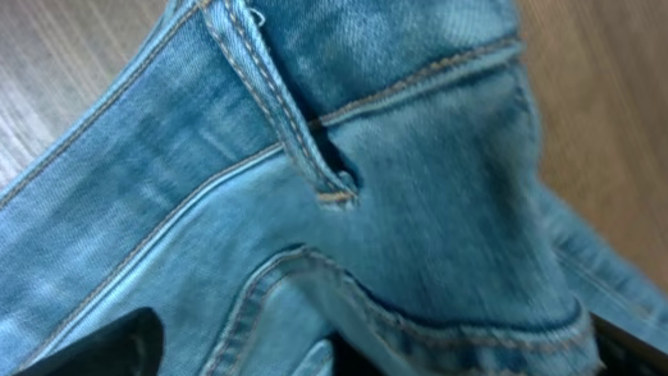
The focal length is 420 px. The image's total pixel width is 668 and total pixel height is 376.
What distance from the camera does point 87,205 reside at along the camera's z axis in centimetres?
17.1

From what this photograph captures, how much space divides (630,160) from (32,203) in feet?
0.861

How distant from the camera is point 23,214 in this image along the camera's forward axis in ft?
0.553

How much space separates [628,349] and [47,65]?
0.199 metres

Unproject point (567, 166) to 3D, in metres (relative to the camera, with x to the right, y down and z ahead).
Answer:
(0.111, -0.010, 0.188)

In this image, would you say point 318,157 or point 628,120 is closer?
point 318,157

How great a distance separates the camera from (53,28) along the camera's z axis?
0.528 ft

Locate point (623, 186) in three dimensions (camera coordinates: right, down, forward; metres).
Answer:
(0.142, -0.001, 0.193)

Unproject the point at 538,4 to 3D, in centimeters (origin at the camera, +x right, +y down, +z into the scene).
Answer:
(9.1, -8.2, 17.7)

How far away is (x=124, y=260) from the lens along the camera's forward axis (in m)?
0.174

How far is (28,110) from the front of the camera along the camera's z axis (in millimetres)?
164

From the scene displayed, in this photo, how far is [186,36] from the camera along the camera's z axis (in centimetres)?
16.2

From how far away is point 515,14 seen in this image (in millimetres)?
174

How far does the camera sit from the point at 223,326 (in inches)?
7.14

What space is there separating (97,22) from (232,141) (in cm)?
6.6

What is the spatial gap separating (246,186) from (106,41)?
0.076 meters

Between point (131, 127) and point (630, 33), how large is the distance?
0.224 meters

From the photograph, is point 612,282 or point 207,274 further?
point 612,282

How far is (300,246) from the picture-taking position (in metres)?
0.177

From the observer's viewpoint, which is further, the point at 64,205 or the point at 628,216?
the point at 628,216

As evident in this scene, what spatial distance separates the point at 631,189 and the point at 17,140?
0.882ft
